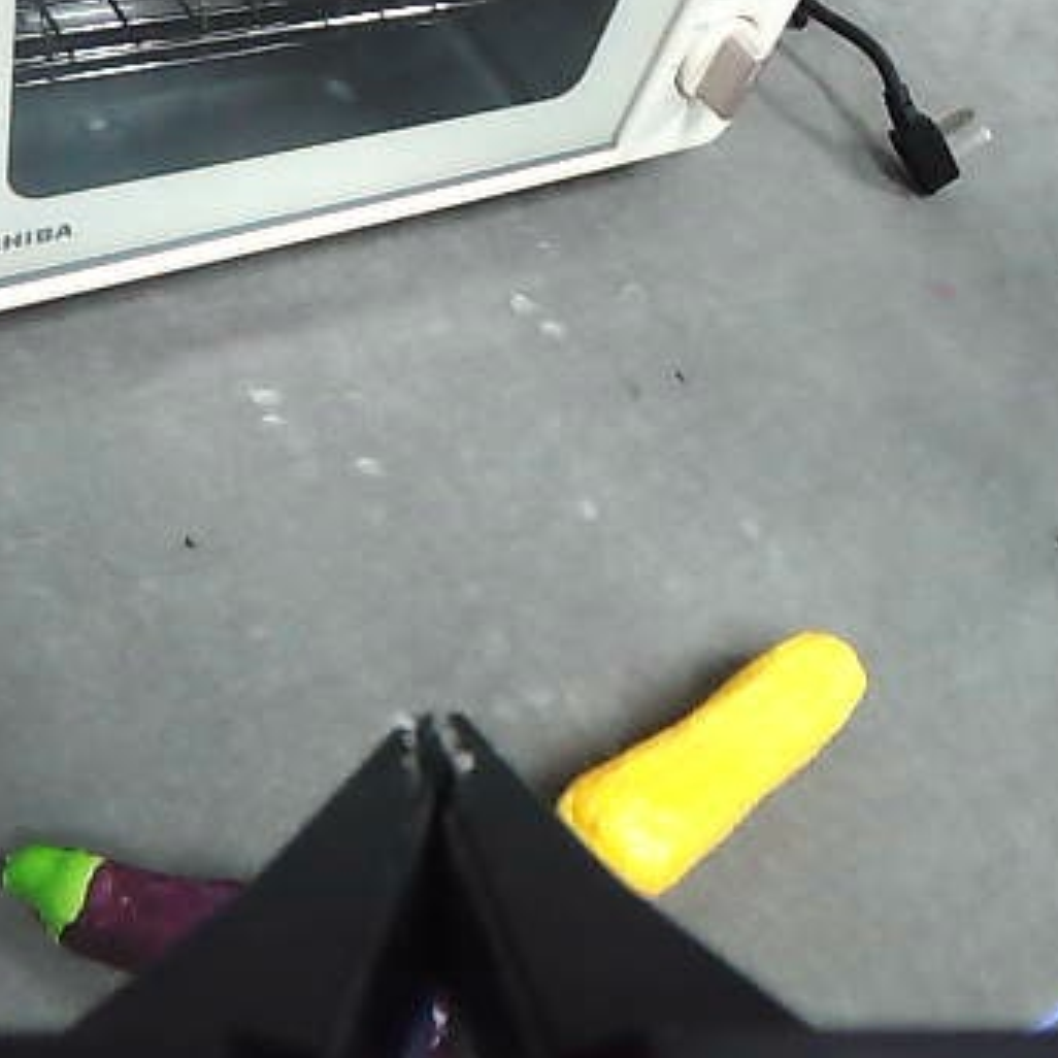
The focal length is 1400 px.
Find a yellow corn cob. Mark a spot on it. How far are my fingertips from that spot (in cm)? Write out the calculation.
Where the fingertips would meet: pixel (446, 815), depth ≈ 12.3 cm
Yellow corn cob: pixel (654, 808), depth ≈ 40.2 cm
Forward = object depth − fingertip depth = 40.2 − 12.3 = 27.9 cm
Right of the fingertips ≈ 6.2 cm
Down from the fingertips ≈ 6.5 cm
Total distance = √(forward² + right² + down²) = √(27.9² + 6.2² + 6.5²) = 29.3 cm
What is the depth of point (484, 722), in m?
0.447
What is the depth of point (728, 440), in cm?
55.0
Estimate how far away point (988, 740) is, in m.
0.499
